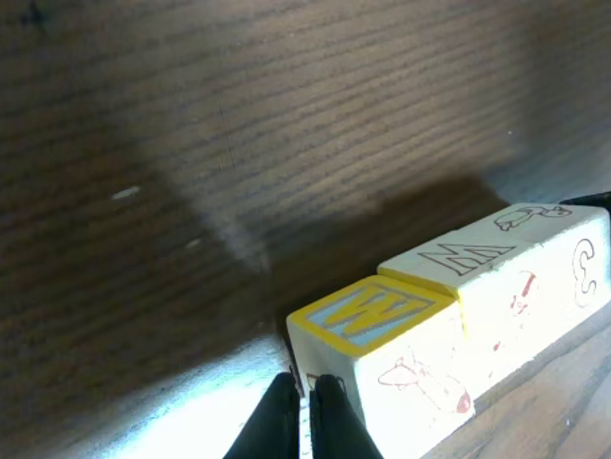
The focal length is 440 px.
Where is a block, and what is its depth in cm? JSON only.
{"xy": [378, 334], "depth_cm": 8.9}
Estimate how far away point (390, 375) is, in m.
0.086
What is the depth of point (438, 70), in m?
0.123
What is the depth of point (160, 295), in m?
0.096
